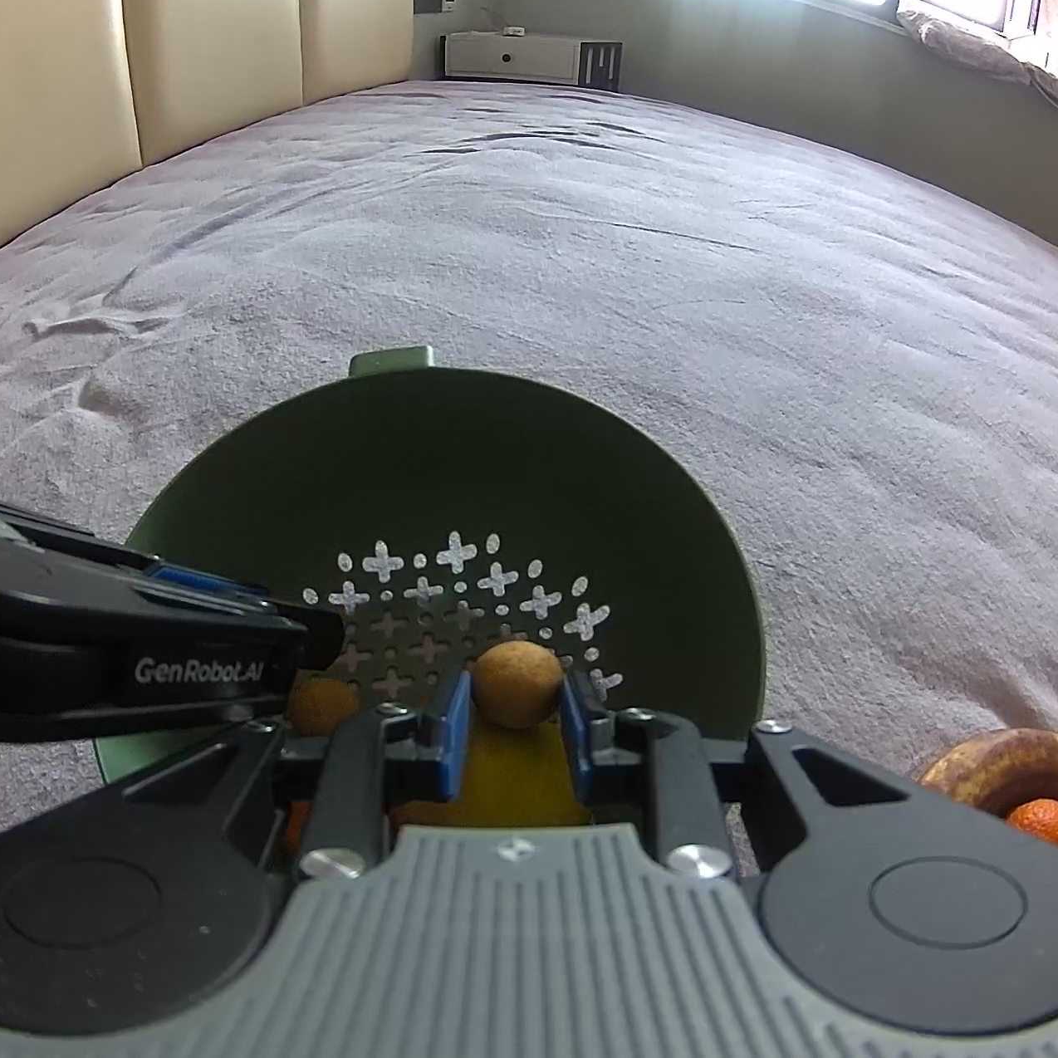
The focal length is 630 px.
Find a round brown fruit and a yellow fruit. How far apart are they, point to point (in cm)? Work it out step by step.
Round brown fruit: at (517, 685), depth ~ 14.8 cm
Yellow fruit: at (517, 779), depth ~ 14.6 cm
Offset across the image ~ 2.4 cm
Depth offset = 14.8 - 14.6 = 0.2 cm
Straight-line distance = sqrt(offset across the image**2 + depth offset**2) = sqrt(2.4**2 + 0.2**2) = 2.4 cm
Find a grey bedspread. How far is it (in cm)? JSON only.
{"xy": [608, 270], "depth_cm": 49.5}
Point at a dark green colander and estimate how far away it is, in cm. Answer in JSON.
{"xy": [444, 477], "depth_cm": 25.5}
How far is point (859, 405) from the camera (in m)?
0.374
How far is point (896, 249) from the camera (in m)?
0.625
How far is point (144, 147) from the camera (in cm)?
83.6
